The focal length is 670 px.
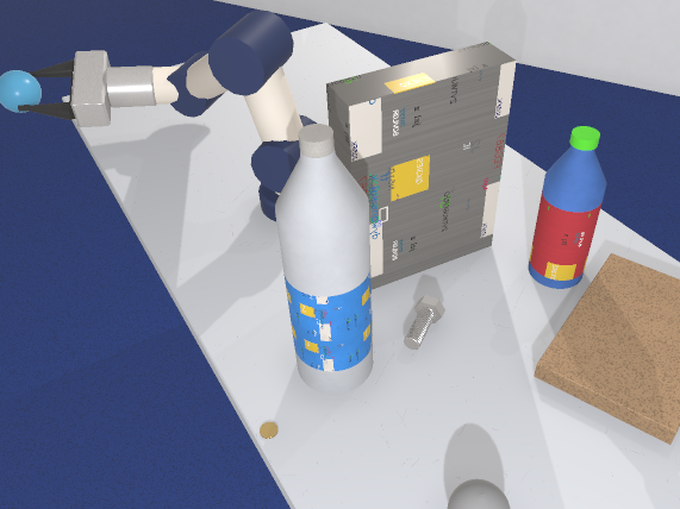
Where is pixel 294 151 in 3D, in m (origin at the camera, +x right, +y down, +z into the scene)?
(-0.061, -0.138, 0.899)

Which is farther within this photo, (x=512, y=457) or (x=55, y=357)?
(x=55, y=357)

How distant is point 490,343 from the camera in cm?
79.3

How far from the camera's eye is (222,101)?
1251 millimetres

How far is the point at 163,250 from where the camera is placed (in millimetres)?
946

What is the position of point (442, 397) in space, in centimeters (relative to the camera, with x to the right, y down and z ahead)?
(11.2, 15.7, 74.0)

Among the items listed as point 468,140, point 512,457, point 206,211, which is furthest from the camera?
point 206,211

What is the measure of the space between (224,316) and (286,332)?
8.5cm

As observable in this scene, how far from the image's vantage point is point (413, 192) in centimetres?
79.2

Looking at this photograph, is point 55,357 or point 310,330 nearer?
point 310,330

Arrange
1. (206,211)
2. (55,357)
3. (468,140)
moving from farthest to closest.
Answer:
(55,357), (206,211), (468,140)

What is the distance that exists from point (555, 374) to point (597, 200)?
0.669 ft

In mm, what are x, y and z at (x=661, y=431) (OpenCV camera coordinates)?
(325, 179, 679)

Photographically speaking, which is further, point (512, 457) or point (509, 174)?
point (509, 174)

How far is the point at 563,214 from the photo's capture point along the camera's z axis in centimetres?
77.7

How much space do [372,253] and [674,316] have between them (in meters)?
0.360

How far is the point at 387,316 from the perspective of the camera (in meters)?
0.832

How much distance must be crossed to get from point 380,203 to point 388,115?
11.4cm

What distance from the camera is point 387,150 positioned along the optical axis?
0.735 m

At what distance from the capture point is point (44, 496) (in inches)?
66.29

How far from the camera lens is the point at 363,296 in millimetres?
674

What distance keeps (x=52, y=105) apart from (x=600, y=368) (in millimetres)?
885

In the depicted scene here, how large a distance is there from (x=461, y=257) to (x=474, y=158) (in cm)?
15.8
